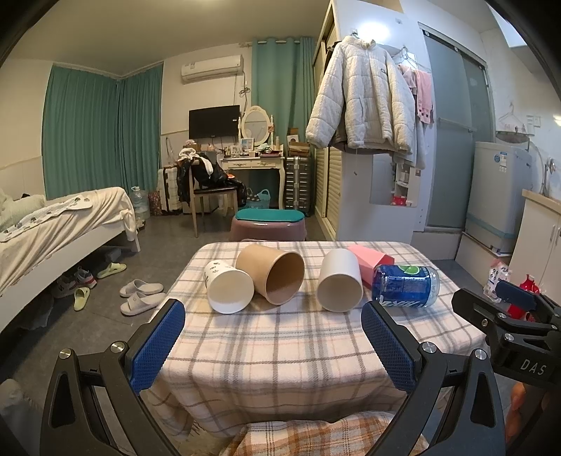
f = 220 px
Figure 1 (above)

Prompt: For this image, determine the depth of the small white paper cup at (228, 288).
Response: Maybe 12.1 inches.

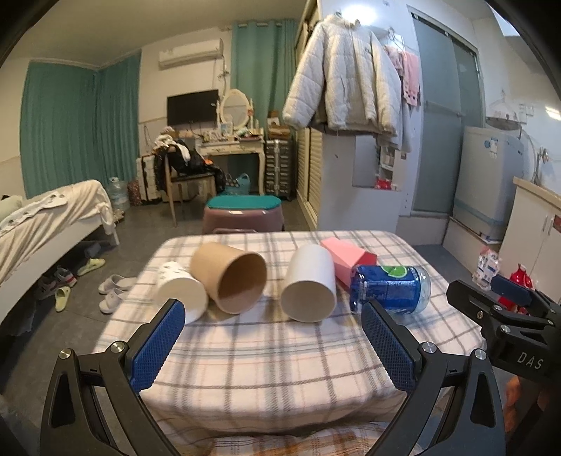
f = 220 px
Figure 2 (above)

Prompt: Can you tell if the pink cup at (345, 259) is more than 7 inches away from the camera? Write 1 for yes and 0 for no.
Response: 1

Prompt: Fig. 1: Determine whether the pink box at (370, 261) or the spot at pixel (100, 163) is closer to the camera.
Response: the pink box at (370, 261)

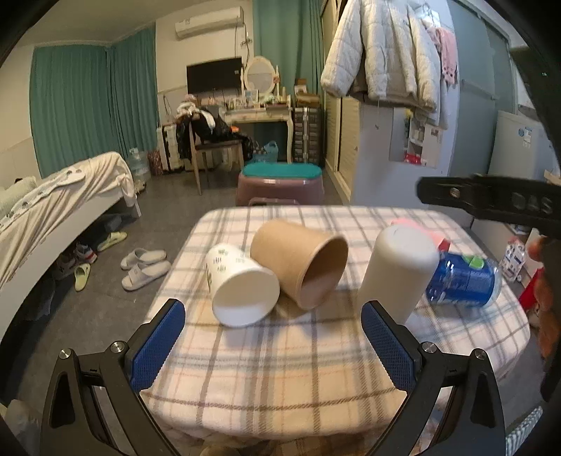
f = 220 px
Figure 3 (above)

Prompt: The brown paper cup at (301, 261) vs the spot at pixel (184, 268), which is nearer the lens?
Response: The closer one is the brown paper cup at (301, 261).

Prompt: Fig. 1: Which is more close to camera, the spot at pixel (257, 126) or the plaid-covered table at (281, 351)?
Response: The plaid-covered table at (281, 351) is closer to the camera.

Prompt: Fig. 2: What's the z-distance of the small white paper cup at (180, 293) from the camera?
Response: Estimated at 9.8 inches.

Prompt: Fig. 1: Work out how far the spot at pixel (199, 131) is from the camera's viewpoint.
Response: Estimated at 101.9 inches.

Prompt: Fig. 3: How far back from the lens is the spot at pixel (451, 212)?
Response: Around 49.1 inches.

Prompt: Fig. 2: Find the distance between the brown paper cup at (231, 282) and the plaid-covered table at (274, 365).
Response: Looks like 6.1 inches.

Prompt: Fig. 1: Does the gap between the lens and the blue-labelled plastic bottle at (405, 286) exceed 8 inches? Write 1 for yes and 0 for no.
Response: 1

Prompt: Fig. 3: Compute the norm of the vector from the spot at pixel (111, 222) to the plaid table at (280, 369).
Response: It comes to 69.7 inches.

